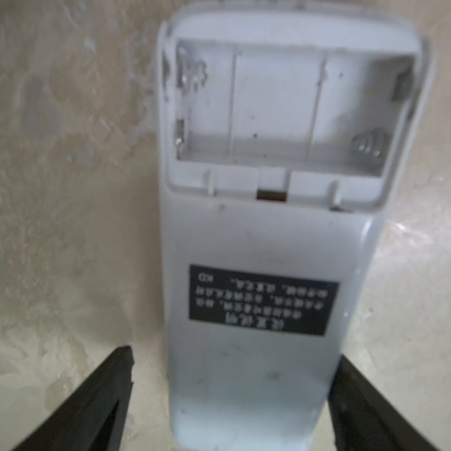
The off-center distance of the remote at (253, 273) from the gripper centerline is 0.8 centimetres to the right.
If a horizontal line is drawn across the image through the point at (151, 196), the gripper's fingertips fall below it.
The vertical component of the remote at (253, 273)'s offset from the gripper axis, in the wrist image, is 4.8 centimetres up.
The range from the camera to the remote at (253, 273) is 6.3 centimetres.
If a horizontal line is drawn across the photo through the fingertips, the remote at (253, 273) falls above it.
